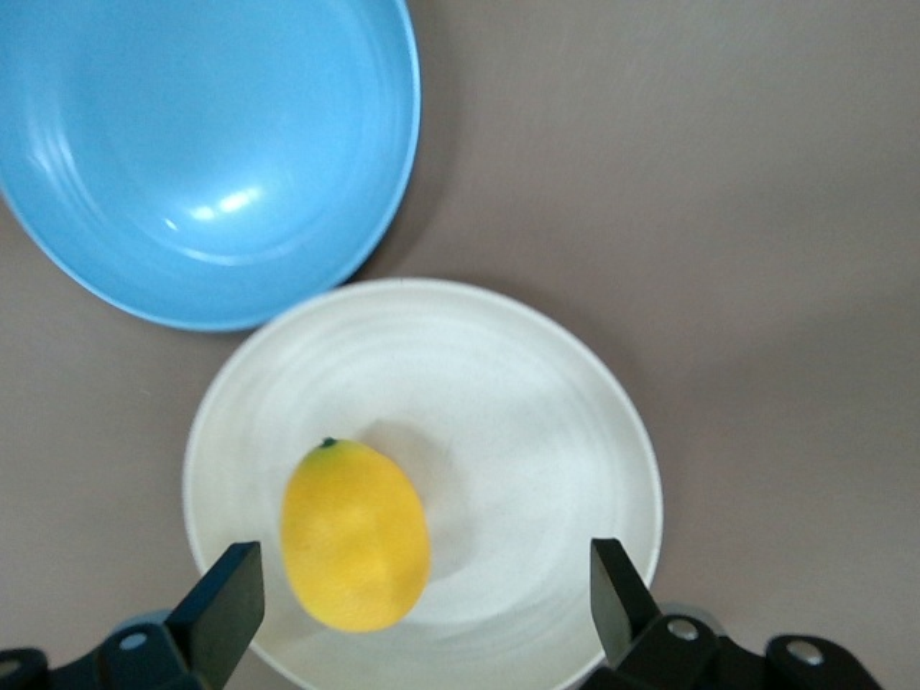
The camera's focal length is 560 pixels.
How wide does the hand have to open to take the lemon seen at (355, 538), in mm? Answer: 61
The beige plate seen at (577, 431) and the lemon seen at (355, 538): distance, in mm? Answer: 104
